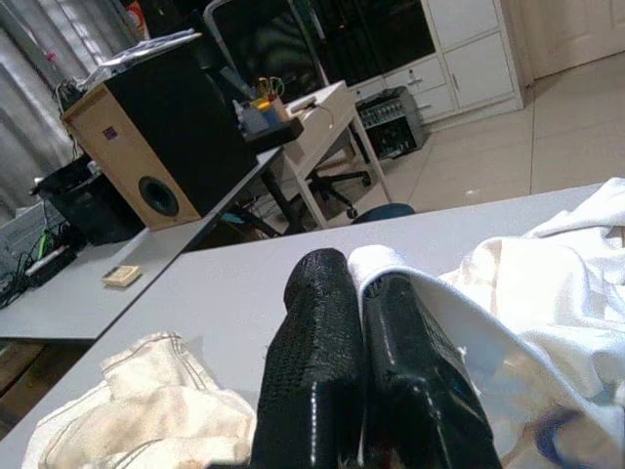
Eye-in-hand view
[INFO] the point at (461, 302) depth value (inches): 3.3
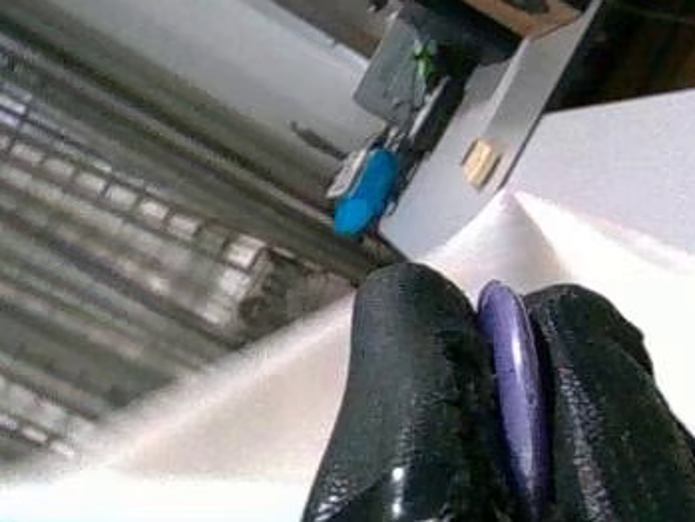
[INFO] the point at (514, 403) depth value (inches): 2.7
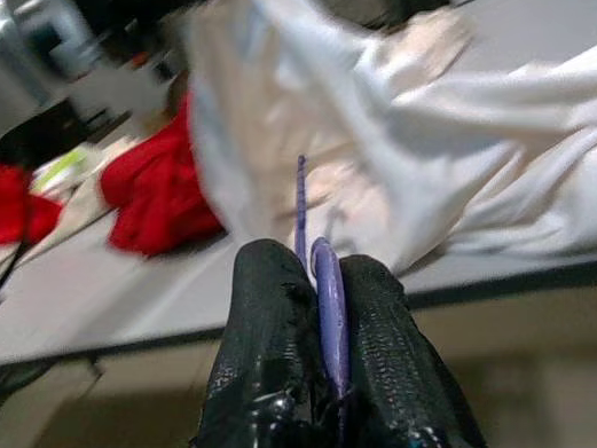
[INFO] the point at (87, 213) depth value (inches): 26.9
